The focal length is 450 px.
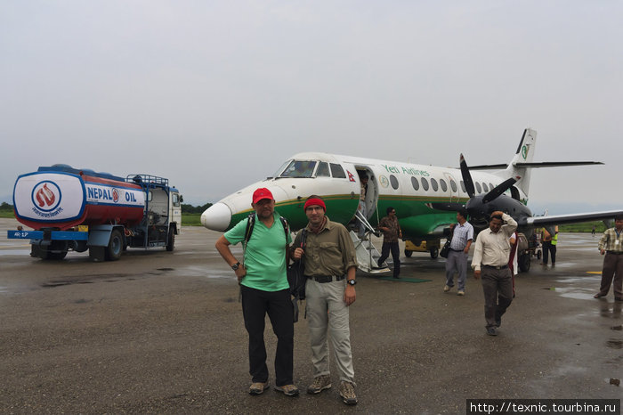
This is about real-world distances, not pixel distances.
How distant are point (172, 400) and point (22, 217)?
14808mm

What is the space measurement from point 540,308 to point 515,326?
179cm

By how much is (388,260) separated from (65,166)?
12.8 metres

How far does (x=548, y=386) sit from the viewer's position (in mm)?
4688

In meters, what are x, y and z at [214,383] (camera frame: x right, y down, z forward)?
(-1.02, 1.83, 4.73)

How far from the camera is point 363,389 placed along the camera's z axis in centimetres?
460

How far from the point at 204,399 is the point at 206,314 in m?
3.77

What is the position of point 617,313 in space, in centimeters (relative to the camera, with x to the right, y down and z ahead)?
(560, 195, 831)

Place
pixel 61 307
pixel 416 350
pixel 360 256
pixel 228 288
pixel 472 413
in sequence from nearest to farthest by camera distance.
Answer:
pixel 472 413 < pixel 416 350 < pixel 61 307 < pixel 228 288 < pixel 360 256

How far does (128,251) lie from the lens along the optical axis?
22891 millimetres

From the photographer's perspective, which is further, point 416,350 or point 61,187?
point 61,187

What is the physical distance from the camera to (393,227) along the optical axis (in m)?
12.8

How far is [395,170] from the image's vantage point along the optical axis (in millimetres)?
15258

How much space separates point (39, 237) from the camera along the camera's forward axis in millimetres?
15695

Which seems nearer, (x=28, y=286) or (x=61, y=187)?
(x=28, y=286)

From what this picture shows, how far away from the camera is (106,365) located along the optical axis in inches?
208

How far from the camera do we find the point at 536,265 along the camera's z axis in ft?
57.2

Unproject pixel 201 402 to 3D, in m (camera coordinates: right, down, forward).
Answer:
(-1.03, 1.83, 4.27)

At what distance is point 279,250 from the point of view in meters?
4.59

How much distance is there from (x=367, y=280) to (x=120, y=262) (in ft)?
32.1

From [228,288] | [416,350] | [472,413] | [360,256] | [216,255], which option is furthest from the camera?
[216,255]

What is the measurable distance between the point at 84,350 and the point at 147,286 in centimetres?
543

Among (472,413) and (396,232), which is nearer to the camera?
(472,413)
